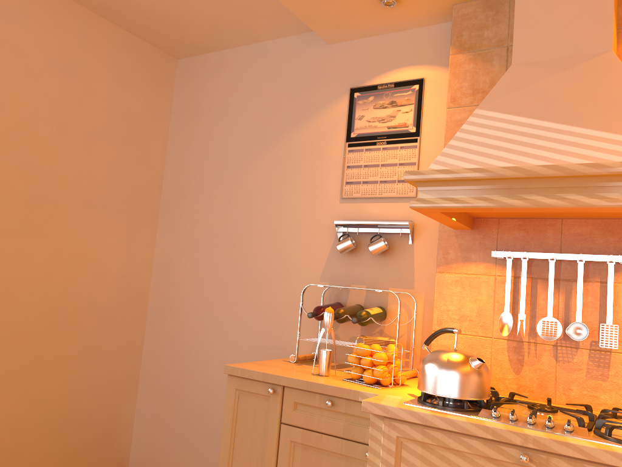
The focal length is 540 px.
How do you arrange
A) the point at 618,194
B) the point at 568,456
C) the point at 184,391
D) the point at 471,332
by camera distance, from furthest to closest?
the point at 184,391 → the point at 471,332 → the point at 618,194 → the point at 568,456

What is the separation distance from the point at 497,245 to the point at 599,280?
402mm

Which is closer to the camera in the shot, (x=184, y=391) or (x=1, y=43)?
(x=1, y=43)

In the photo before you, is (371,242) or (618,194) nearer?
(618,194)

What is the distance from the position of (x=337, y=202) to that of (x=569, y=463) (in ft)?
5.54

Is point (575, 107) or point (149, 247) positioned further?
point (149, 247)

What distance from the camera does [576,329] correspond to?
2.04m

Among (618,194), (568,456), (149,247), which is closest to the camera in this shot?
(568,456)

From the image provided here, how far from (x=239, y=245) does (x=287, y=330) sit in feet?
1.96

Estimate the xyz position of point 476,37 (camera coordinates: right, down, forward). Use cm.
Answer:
(74, -88, 242)

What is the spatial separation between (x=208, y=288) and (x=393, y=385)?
1470 millimetres

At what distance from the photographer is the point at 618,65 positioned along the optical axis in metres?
1.84

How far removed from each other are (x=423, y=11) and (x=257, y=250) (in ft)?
5.00

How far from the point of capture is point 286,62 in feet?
10.4

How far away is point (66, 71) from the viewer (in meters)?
2.97

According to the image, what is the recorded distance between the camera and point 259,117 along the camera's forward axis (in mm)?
3217

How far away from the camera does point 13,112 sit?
272 cm

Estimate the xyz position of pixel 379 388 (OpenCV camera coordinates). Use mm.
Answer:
(263, 590, 2055)

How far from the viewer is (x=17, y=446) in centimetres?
277

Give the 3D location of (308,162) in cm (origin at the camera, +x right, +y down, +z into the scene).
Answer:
(-1, -40, 299)

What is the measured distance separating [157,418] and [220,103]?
2.00 meters

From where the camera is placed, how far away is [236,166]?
3257mm

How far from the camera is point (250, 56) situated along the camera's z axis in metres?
3.32
